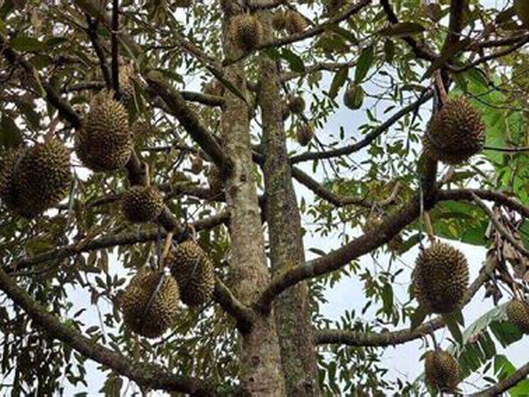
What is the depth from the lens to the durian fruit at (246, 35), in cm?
273.2
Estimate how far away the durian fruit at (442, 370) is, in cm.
231.6
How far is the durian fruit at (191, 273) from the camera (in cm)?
168.8
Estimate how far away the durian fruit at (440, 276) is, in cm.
152.3
